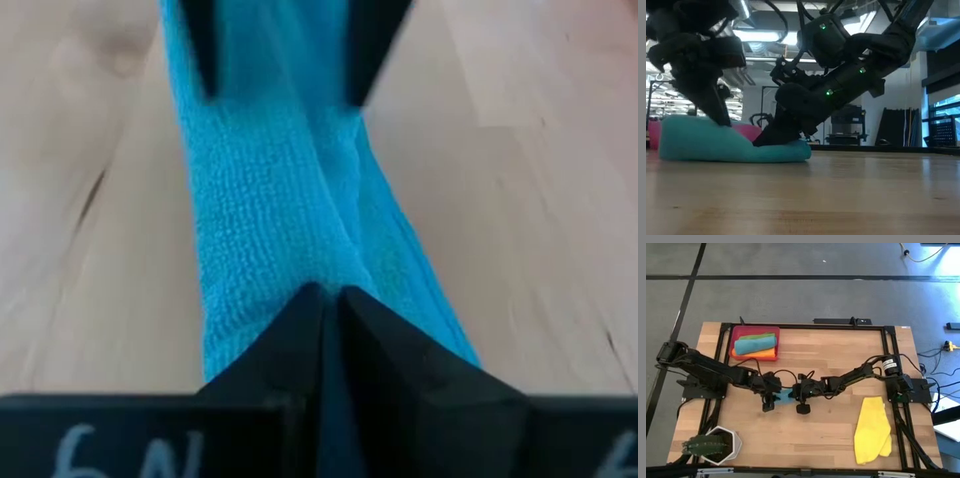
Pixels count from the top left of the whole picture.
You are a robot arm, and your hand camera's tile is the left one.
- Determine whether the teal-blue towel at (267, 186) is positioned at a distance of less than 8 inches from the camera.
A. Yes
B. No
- A.
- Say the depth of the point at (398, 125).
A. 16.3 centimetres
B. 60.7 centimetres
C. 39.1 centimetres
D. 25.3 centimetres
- A.
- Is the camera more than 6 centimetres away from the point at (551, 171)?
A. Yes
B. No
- A.
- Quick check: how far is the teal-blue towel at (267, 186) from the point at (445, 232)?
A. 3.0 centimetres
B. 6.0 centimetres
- B.
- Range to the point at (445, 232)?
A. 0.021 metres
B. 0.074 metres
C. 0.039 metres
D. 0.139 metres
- D.
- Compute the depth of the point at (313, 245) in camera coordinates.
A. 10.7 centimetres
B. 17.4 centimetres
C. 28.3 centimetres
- A.
